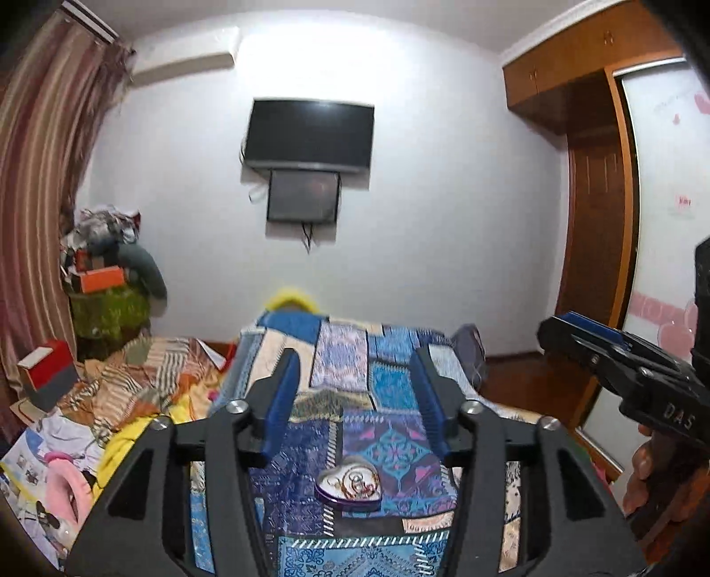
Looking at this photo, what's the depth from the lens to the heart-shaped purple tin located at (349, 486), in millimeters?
Its depth is about 323 millimeters.

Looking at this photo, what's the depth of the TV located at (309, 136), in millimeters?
Its depth is about 1368 millimeters.

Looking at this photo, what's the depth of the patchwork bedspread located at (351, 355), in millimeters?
Its depth is about 861 millimeters.

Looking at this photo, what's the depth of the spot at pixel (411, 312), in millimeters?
Its depth is about 1773 millimeters.

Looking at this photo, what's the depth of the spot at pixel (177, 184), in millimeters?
Its depth is about 1356 millimeters.

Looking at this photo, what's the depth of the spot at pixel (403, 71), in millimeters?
Its depth is about 1396 millimeters.

